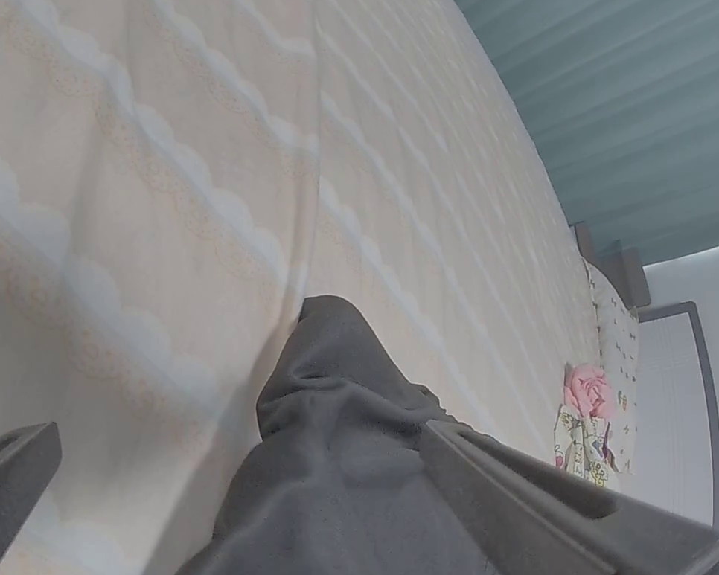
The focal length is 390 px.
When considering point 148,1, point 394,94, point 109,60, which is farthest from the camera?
point 394,94

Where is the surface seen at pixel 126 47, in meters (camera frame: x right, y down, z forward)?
(-0.107, -0.118, 0.142)

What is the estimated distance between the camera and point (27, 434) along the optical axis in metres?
0.063

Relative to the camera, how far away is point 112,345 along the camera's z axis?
0.398 ft

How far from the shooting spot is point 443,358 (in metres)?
0.339

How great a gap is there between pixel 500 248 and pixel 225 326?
46.3cm

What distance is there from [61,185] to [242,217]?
9.0 centimetres

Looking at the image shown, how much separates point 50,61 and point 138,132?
0.052 metres

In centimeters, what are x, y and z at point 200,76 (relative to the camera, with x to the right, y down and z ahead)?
(-8.1, -11.5, 17.9)

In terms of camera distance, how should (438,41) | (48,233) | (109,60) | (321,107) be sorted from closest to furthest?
(48,233), (109,60), (321,107), (438,41)

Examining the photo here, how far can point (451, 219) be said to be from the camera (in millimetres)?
412

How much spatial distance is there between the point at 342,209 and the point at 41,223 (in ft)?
0.603

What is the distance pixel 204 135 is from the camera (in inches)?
6.82

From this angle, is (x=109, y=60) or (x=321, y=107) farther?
(x=321, y=107)

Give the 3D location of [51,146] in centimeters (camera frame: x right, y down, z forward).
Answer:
(-11.4, -5.3, 10.8)

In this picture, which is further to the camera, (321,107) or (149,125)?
(321,107)

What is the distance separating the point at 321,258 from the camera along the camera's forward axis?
8.98 inches

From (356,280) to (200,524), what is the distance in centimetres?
16.6

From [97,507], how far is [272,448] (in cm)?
7.5

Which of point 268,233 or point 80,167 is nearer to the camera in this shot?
point 80,167

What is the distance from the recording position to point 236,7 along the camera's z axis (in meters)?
0.216

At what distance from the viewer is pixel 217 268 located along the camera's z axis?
0.167 meters

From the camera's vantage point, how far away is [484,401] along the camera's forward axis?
0.405m
